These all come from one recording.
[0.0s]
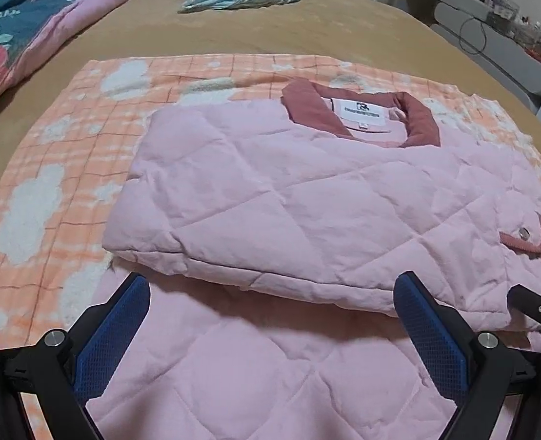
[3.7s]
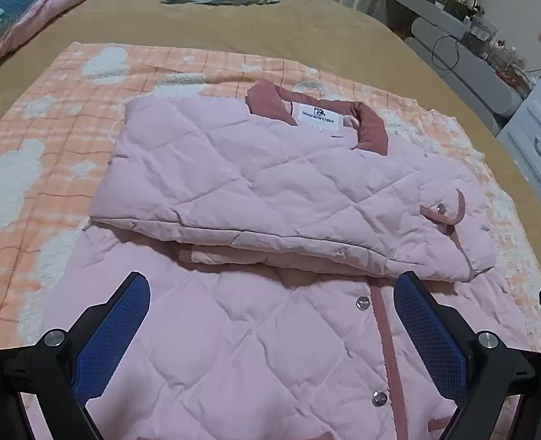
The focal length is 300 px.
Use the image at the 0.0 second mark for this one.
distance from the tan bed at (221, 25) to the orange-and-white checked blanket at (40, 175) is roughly 23.8 in
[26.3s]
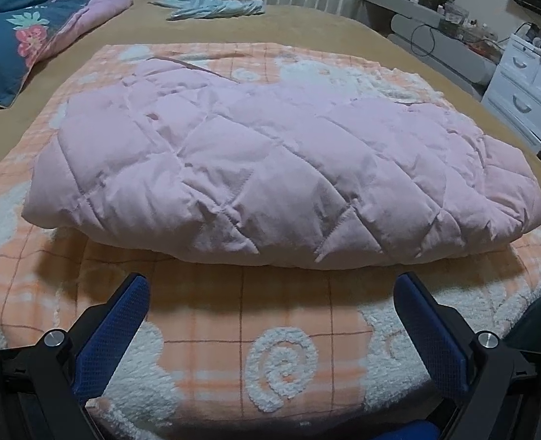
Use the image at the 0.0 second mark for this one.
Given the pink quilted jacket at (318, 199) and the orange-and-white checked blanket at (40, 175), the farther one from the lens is the orange-and-white checked blanket.
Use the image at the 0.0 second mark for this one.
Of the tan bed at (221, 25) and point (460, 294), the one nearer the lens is point (460, 294).
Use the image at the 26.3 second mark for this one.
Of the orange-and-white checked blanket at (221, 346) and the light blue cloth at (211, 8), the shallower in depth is the orange-and-white checked blanket.
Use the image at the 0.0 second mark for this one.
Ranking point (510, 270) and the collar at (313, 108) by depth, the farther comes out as the collar at (313, 108).
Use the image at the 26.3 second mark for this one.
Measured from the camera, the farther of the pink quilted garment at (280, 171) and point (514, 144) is point (514, 144).
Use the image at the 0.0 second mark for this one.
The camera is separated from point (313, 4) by 36.7 in.
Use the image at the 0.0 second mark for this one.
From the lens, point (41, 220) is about 10.3 in away.
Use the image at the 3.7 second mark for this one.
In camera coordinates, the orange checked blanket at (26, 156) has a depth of 11.7 in.
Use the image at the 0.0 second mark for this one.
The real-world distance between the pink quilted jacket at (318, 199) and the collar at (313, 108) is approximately 7.7 in.
